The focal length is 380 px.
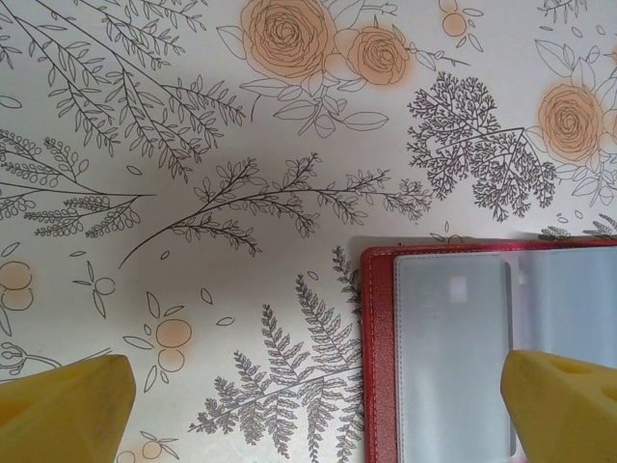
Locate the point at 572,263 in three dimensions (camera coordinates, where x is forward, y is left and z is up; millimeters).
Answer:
(181, -127, -15)

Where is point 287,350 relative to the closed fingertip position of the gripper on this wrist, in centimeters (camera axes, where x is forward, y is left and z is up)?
(5.8, 1.2, -1.4)

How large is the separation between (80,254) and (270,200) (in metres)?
0.073

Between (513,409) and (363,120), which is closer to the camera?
(513,409)

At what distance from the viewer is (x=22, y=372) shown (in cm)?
13.0

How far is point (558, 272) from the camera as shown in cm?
17.9

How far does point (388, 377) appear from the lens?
15.4 cm

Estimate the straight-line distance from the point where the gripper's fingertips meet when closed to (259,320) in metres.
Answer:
0.060

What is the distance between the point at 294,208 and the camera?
15.4cm

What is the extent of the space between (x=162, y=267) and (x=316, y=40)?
113mm

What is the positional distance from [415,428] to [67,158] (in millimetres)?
174

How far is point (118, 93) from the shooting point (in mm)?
141

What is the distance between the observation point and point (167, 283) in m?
0.142

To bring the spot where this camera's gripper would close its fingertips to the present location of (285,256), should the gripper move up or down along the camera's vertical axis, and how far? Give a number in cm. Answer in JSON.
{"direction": "up", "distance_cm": 2.5}

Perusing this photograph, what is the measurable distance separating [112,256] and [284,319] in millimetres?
70

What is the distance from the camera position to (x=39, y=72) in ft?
0.442

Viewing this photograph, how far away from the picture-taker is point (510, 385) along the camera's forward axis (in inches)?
3.59

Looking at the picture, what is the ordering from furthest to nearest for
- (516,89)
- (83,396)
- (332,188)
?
(516,89) > (332,188) > (83,396)

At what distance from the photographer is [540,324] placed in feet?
0.574

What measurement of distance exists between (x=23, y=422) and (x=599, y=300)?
0.228 meters

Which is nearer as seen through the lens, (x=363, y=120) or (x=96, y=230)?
(x=96, y=230)

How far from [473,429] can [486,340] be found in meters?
0.041

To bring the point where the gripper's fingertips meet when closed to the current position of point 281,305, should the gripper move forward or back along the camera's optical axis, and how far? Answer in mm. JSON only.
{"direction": "forward", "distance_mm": 58}

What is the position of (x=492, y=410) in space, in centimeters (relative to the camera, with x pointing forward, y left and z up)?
(17.0, -8.2, -8.1)

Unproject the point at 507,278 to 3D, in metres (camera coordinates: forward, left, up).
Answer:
(0.168, -0.088, -0.021)

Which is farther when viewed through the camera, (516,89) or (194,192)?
(516,89)

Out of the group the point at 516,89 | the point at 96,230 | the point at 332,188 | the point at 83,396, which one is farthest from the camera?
the point at 516,89
